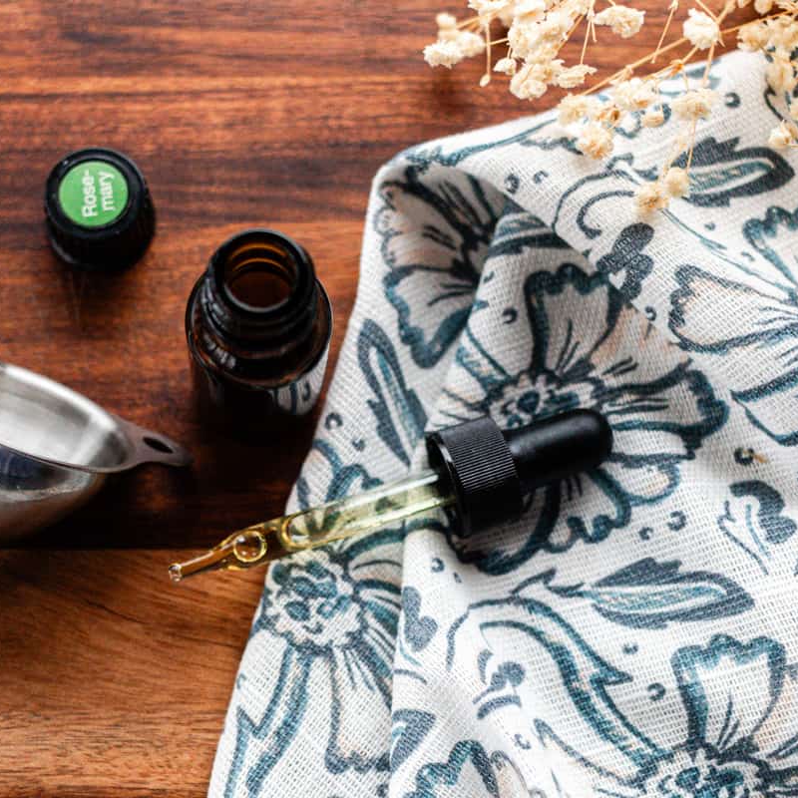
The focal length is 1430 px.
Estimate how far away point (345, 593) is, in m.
0.283
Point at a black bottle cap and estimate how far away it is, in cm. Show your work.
Position in the image: (513, 461)
Edges: (448, 482), (608, 432)
Size in pixels = √((608 - 448)² + (482 - 432)²) = 168 px
Actual size ≈ 3.2 cm
Distance = focal length · actual size / size in pixels = 1430 · 3.2 / 168 = 27.2 cm
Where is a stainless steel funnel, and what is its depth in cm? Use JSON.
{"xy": [10, 451], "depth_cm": 25.8}
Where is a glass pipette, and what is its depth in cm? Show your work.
Position in the image: (452, 486)
Edges: (172, 572), (609, 428)
Size in pixels = √((609 - 172)² + (572 - 428)²) = 460 px
Actual size ≈ 8.8 cm
Distance = focal length · actual size / size in pixels = 1430 · 8.8 / 460 = 27.4 cm
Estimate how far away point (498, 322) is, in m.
0.283
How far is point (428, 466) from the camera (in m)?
0.281
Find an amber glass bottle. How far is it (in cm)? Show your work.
Position in the image: (258, 329)
Edges: (258, 228), (258, 420)
Size in pixels = 420 - 228 = 192 px
Actual size ≈ 3.5 cm
Distance = focal length · actual size / size in pixels = 1430 · 3.5 / 192 = 26.1 cm
